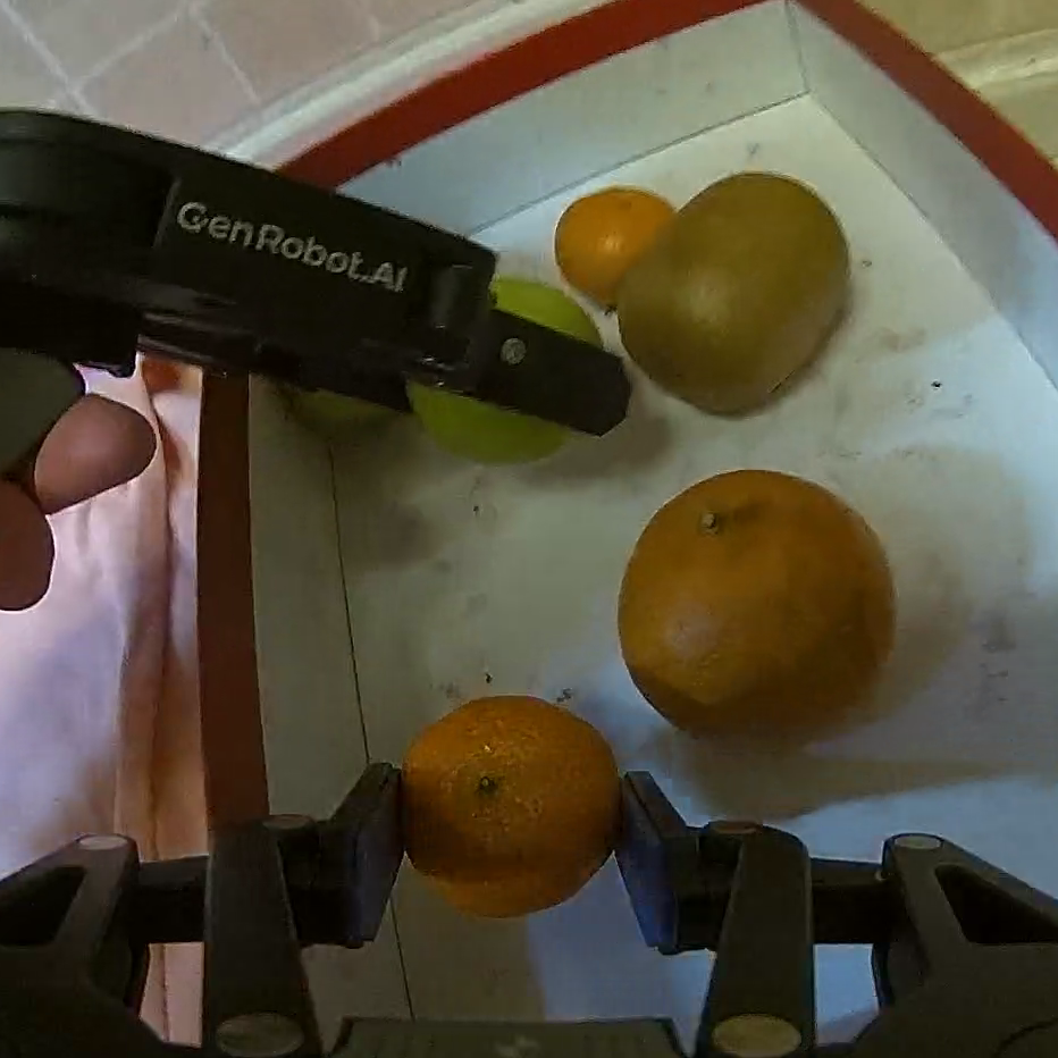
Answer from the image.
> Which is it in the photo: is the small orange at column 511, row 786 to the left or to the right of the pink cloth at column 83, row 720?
Right.
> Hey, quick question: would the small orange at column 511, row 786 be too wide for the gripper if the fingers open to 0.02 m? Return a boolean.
True
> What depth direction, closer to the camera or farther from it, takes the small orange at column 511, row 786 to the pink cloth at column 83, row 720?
Farther.
